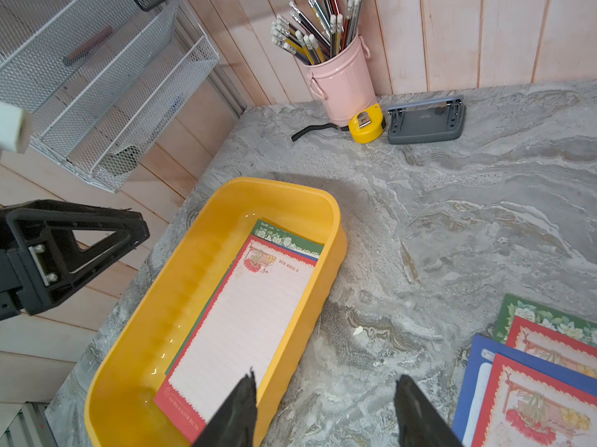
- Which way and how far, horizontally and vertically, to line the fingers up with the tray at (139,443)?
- left 218 millimetres, then down 255 millimetres
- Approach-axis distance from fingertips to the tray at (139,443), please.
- ~120 millimetres
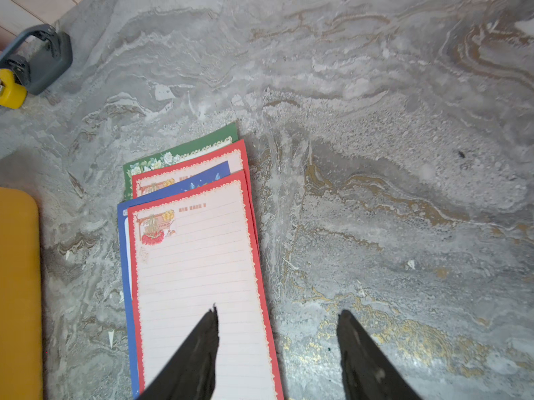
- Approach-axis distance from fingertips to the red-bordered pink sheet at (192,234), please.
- ~143 millimetres
